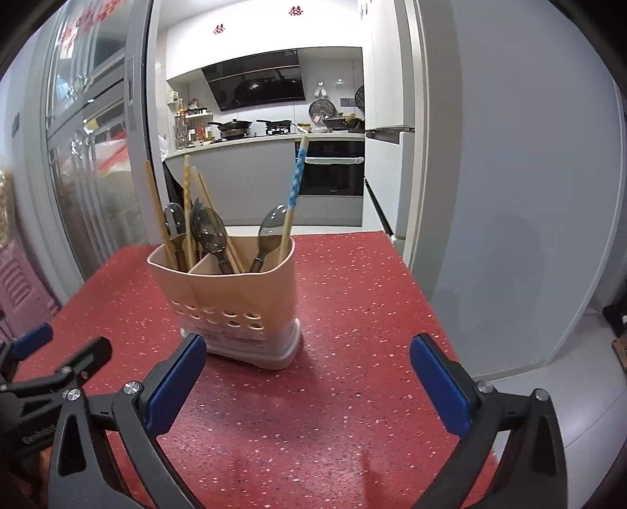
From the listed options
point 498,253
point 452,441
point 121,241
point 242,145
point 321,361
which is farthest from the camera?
point 242,145

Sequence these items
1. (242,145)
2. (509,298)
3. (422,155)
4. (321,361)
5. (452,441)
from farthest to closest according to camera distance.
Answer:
(242,145) → (509,298) → (422,155) → (321,361) → (452,441)

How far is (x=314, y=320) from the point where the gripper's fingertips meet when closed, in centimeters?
19.9

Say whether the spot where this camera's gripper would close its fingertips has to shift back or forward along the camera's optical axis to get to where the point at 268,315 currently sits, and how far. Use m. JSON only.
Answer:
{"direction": "forward", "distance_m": 0.084}

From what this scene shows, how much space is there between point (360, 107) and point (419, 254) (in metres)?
2.052

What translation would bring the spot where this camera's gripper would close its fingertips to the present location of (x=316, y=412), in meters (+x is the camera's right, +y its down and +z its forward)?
(0.009, 0.107, 0.080)

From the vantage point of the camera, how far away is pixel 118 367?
23.8 cm

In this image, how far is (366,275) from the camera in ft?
1.351

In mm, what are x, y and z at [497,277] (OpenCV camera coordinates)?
(450, 24, 436)

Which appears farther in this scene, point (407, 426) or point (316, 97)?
point (316, 97)

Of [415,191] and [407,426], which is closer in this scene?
[407,426]

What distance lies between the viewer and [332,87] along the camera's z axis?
1.791 m

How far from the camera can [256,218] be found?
6.816 ft

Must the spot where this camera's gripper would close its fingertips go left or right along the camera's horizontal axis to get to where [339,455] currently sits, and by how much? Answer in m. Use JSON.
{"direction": "right", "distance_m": 0.028}

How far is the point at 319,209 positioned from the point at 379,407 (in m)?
1.860

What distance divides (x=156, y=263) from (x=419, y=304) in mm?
358

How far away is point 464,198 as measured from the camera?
1.199 feet

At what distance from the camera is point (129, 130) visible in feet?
1.370

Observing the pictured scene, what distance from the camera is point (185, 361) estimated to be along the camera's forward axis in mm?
83

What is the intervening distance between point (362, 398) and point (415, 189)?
1.239 feet

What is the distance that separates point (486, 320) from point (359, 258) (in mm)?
412

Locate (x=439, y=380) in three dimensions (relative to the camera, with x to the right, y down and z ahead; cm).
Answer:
(5.0, 4.2, 7.3)

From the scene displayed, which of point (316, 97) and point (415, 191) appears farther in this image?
point (316, 97)

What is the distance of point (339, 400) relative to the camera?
0.717 feet

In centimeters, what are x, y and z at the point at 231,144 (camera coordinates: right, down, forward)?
(-61.8, -101.8, 173.9)

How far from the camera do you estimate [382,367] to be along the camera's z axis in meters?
0.249

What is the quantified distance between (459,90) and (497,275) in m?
0.408
